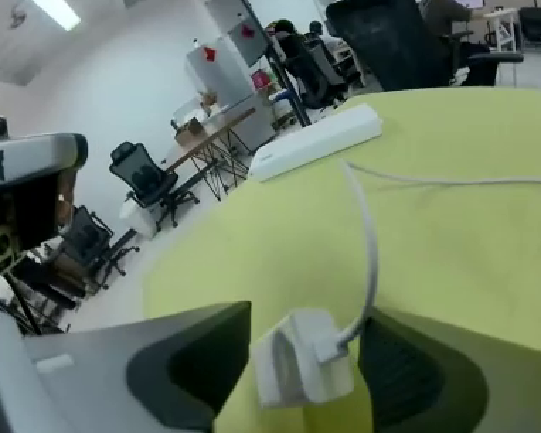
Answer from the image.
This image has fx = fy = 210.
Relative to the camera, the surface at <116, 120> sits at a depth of 2.4 metres.
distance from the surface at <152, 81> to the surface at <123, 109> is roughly 0.5 metres
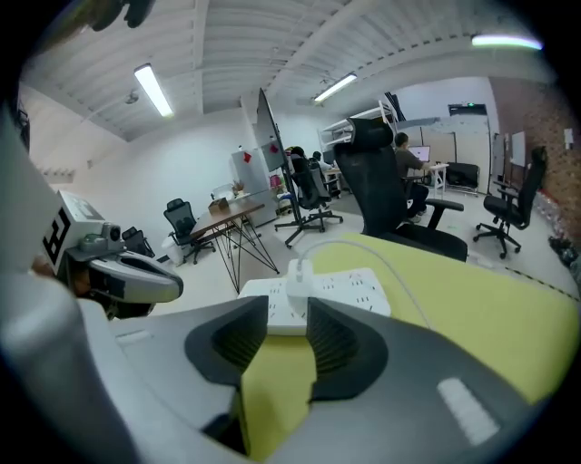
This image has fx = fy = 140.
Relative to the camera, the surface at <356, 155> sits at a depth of 0.6 metres.
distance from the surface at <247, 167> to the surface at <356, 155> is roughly 2.2 metres
